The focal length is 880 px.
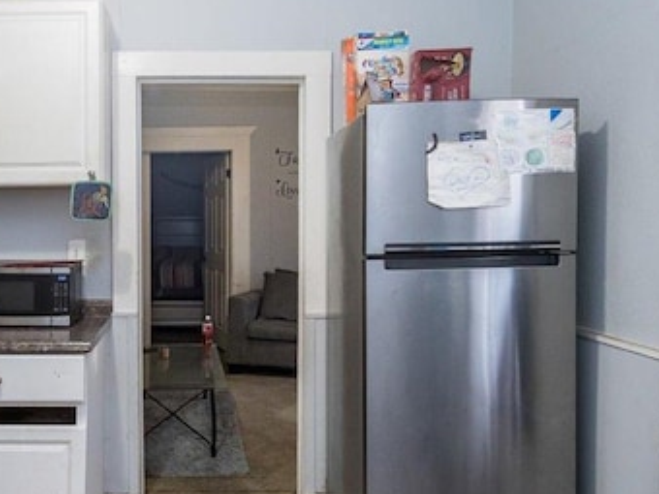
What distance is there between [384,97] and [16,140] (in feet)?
4.45

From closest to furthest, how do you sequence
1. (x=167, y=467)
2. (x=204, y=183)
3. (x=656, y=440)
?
1. (x=656, y=440)
2. (x=167, y=467)
3. (x=204, y=183)

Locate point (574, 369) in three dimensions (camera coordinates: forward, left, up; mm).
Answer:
(2827, -780, -392)

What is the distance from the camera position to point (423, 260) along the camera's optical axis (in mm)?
2767

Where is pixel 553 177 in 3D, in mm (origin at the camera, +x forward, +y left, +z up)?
(2780, -689, 212)

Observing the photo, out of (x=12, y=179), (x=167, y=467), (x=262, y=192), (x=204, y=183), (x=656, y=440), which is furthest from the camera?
(x=204, y=183)

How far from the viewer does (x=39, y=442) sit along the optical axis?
2803mm

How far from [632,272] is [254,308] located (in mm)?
5035

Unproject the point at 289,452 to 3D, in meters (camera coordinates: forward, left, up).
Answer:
(4.85, 0.22, -1.15)

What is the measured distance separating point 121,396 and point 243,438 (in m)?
1.62

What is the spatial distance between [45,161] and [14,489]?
120 cm

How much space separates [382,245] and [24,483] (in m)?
1.40

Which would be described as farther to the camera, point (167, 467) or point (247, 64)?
point (167, 467)

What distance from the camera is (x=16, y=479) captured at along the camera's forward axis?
278 cm

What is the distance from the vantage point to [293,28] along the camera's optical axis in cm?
372

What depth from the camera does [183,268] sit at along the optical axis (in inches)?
404

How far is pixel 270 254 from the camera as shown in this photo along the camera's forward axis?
7815mm

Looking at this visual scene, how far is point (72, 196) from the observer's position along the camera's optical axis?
10.8 ft

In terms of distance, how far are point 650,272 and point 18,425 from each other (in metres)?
2.04

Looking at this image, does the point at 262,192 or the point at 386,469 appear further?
the point at 262,192

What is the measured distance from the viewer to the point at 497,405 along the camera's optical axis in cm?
277

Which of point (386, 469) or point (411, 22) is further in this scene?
point (411, 22)

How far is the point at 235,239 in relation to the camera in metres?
7.79
